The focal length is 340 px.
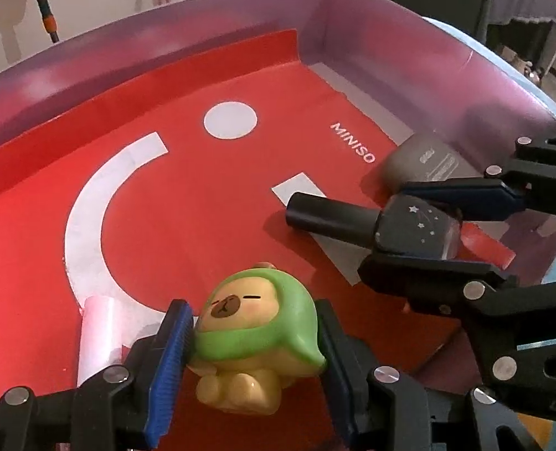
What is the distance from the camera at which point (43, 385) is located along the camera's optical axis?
108 millimetres

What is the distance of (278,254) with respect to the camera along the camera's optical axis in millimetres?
154

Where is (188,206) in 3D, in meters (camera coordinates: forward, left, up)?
(0.165, 0.044, 0.010)

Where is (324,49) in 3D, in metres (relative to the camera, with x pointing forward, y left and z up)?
(0.255, -0.041, 0.145)

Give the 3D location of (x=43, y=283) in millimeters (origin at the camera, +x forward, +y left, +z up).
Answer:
(133, 111, -28)

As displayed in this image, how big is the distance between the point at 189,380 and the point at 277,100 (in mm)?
170

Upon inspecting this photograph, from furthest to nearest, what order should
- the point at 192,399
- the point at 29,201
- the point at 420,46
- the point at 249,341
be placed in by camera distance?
the point at 420,46
the point at 29,201
the point at 192,399
the point at 249,341

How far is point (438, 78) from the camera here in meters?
0.19

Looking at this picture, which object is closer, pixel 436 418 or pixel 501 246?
pixel 436 418

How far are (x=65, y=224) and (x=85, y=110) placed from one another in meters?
0.07

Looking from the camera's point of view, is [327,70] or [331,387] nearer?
[331,387]

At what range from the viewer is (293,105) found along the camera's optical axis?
0.682 ft

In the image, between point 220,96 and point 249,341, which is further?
point 220,96

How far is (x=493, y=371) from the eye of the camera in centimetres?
7.1

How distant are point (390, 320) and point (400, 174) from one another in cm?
7.1

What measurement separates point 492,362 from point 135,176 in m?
0.18

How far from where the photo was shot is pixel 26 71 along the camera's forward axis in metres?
0.13

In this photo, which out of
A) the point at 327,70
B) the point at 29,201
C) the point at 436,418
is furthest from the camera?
the point at 327,70

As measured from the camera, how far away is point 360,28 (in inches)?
8.52

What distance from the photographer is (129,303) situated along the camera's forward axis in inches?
5.30

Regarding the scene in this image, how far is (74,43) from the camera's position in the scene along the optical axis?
142mm

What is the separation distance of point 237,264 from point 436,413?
10.4 cm

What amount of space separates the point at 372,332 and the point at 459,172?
9.8 cm
